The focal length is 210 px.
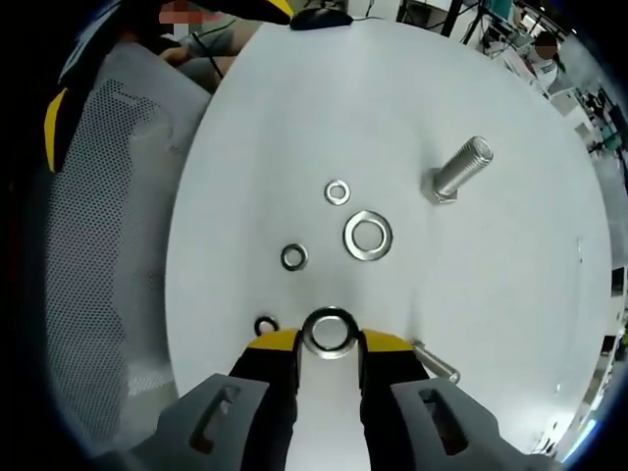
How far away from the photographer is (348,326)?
0.12 meters

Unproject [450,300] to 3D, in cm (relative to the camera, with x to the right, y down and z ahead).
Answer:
(10.0, 4.7, 13.3)

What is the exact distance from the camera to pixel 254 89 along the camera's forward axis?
0.572 feet

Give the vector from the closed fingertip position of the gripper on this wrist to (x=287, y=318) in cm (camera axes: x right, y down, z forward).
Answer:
(-2.8, -0.8, 1.0)

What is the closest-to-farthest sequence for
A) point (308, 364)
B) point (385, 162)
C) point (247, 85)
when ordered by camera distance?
point (308, 364) → point (385, 162) → point (247, 85)

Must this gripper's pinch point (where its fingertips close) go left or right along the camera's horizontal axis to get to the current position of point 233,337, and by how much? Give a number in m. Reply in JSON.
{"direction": "left", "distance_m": 0.070}

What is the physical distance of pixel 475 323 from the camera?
12.9 cm

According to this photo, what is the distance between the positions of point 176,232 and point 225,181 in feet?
0.20

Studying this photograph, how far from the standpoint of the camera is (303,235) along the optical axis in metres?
0.14

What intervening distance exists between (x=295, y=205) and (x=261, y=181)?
1.39 inches

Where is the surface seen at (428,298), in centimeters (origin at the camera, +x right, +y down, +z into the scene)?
(7.8, 4.3, 13.5)

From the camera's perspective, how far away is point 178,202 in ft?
0.50

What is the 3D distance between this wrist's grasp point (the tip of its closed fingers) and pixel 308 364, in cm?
3.0

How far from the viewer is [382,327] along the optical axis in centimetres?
13.2

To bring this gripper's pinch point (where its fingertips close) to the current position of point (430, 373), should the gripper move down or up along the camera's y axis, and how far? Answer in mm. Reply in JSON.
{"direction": "down", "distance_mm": 43}

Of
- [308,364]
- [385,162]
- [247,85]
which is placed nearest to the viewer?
[308,364]

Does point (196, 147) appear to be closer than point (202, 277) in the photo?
No

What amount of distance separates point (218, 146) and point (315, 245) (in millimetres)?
129

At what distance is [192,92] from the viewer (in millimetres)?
157

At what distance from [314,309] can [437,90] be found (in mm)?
269

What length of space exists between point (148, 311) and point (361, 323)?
189 mm

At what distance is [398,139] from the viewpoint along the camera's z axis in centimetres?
15.8

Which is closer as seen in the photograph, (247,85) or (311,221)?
(311,221)

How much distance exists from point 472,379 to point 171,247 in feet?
0.96

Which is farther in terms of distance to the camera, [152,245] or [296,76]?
[296,76]

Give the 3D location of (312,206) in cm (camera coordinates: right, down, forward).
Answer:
(-0.6, -2.4, 14.8)

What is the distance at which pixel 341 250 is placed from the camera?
14.3cm
